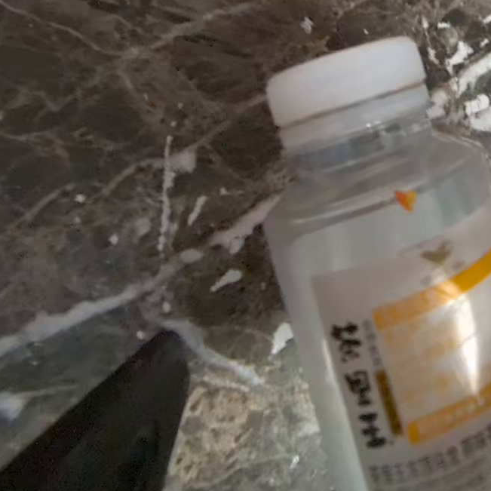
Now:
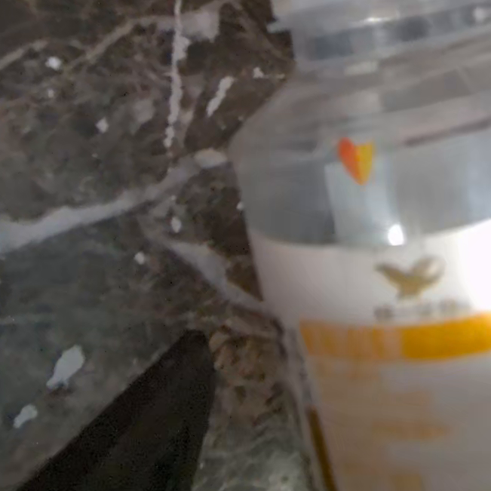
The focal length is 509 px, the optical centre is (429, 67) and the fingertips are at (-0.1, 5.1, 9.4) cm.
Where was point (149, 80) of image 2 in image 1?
[147, 204]
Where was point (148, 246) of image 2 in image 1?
[146, 325]
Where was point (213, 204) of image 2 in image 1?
[193, 289]
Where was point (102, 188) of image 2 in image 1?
[113, 285]
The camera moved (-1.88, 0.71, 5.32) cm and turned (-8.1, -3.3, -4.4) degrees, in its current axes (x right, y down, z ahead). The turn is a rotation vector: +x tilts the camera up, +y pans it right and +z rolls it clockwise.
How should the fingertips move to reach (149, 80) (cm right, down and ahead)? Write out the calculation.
In image 1: (147, 204)
Lens distortion: small
Corrected for the turn = (147, 204) rotated by (8.1, 3.3, 4.4) degrees = (184, 107)
Disparity in x = 184 - 149 = 35 px
Pixels from centre = 184 - 429 = -245 px
Depth = (focal length * move right - pixels from centre * move ahead) / disparity = (509 * (-1.88) - (-245) * 5.32) / 35 = (-956.92 - (-1303.4)) / 35 = 346.48 / 35 = 9.9 cm
Right of the camera = (x - centre x) * depth / focal length = (149 - 429) * 9.9 / 509 = -5.4 cm
Down from the camera = (y - centre y) * depth / focal length = (80 - 67) * 9.9 / 509 = 0.3 cm
From the fingertips = (right, down, depth) - fingertips = (-5.4, 0.3, 9.9) - (-0.1, 5.1, 9.4) = (-5.3, -4.8, 0.5) cm
If I closed now, would that point be between the fingertips? no
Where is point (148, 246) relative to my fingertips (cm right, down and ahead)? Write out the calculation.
In image 1: (146, 325)
Lens distortion: small
Corrected for the turn = (146, 325) rotated by (8.1, 3.3, 4.4) degrees = (183, 215)
Disparity in x = 183 - 148 = 35 px
Pixels from centre = 183 - 429 = -246 px
Depth = (focal length * move right - pixels from centre * move ahead) / disparity = (509 * (-1.88) - (-246) * 5.32) / 35 = (-956.92 - (-1308.72)) / 35 = 351.8 / 35 = 10.1 cm
Right of the camera: about -5.6 cm
Down from the camera: about 3.3 cm
From the fingertips = (right, down, depth) - fingertips = (-5.6, 3.3, 10.1) - (-0.1, 5.1, 9.4) = (-5.5, -1.8, 0.7) cm
If I closed now, would that point be between the fingertips? no
